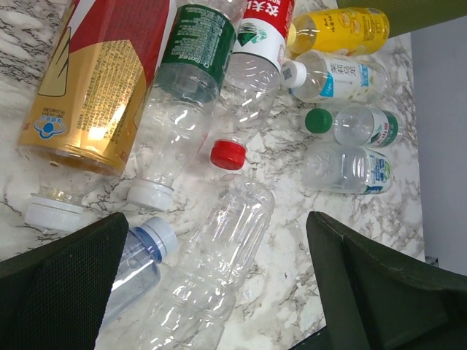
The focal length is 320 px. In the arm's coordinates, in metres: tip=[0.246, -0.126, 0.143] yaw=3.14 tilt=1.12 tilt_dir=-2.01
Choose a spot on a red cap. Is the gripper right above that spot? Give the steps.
Red cap: pixel (227, 157)
Where the gripper would land: (107, 213)
Offset right in the image ≈ 0.092 m
Offset up in the image ≈ 0.050 m
Image right, in the arm's axes = (cos(yaw), sin(yaw)) = (cos(3.14), sin(3.14)) = (-1.000, 0.002)
Image up, in the arm's axes = (-sin(yaw), cos(yaw)) = (-0.002, -1.000)
Move = offset right × image right + offset up × image up = 0.092 × (-1.000, 0.002) + 0.050 × (-0.002, -1.000) = (-0.092, -0.050) m
Target = tip + move = (0.246, -0.126) + (-0.092, -0.050) = (0.154, -0.176) m
Length of the move = √((-0.092)² + (-0.050)²) = 0.105 m
Lined up (within 0.02 m)? 0.105 ≥ 0.02, so no
